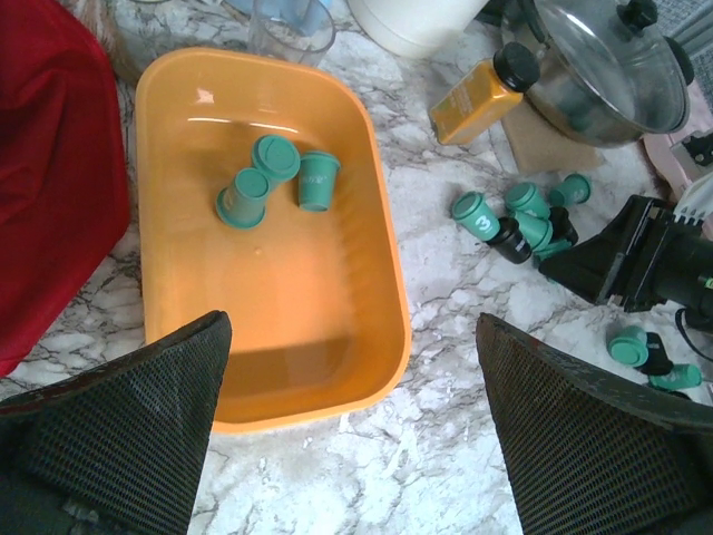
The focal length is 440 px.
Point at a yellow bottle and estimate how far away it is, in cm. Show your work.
Position in the image: (488, 91)
Edge pixels: (436, 134), (533, 55)
Apparent span = √((533 − 436)² + (134 − 55)²) = 125 px
Real span ≈ 11.0 cm
Depth = focal length × real span ÷ apparent span = 440 × 11.0 ÷ 125 = 38.7 cm
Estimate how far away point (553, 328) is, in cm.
45.3
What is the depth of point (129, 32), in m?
0.335
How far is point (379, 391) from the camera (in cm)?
27.2
